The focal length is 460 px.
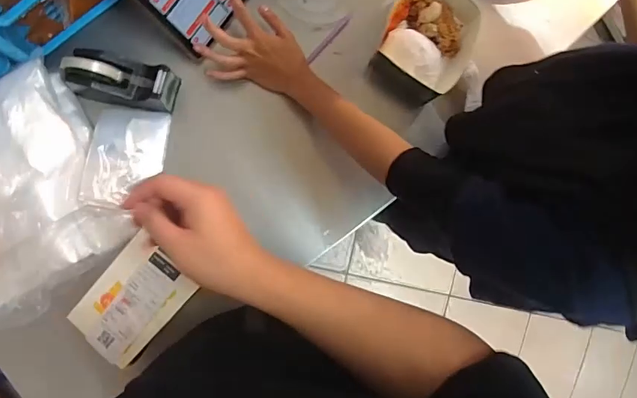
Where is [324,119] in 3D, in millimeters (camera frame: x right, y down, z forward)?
(11, -109, 635)

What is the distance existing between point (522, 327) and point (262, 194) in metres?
1.43

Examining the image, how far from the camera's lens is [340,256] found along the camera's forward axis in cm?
155.9

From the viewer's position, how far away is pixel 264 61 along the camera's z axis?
61.8cm

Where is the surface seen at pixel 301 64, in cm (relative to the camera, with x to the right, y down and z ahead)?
(-1.8, -19.0, 63.8)

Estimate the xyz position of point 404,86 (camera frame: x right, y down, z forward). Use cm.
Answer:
(13.9, -17.0, 68.8)

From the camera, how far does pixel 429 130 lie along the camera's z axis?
711 mm

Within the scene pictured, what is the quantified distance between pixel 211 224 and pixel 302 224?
11.55 inches

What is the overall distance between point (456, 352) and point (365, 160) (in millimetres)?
282

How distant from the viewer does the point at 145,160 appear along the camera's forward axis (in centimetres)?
62.1

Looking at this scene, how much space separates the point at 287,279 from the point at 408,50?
422 mm

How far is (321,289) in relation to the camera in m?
0.40

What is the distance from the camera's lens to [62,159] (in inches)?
21.97

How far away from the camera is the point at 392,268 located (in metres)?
1.60

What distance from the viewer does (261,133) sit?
67.8 centimetres

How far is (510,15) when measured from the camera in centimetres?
74.7

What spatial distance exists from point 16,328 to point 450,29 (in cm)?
84.2
